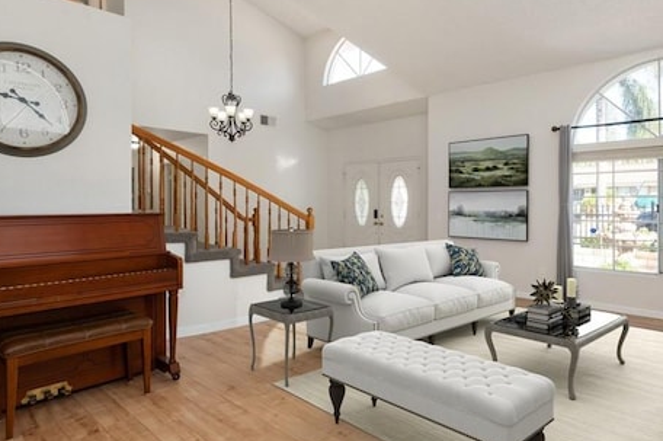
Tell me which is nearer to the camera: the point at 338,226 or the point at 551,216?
the point at 551,216

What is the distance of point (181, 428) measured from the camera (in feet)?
9.26

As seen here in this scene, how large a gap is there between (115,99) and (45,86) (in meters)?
0.49

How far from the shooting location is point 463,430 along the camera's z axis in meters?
2.15

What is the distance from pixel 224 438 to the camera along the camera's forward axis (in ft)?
8.82

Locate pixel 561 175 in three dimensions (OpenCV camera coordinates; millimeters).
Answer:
(2902, -568, 5688)

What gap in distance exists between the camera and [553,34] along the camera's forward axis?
5.15 metres

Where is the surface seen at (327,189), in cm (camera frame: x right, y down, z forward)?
(-5, -62, 945)

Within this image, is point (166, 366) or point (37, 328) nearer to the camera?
point (37, 328)

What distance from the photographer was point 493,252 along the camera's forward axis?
6.56 meters

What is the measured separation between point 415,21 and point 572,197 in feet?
9.69

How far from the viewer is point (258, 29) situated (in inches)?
322

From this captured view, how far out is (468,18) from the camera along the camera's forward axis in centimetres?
531

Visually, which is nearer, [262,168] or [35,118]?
[35,118]

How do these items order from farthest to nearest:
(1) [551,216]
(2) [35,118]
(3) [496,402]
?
(1) [551,216], (2) [35,118], (3) [496,402]

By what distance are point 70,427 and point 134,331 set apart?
63cm

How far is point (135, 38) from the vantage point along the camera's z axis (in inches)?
262

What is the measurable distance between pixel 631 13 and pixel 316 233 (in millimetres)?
6331

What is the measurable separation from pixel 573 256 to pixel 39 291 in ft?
18.3

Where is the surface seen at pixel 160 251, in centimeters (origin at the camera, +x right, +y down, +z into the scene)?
(-127, 23, 362)

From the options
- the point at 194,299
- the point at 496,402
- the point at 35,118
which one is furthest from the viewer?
the point at 194,299

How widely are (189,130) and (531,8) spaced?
501cm

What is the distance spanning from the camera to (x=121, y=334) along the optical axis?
10.5 ft
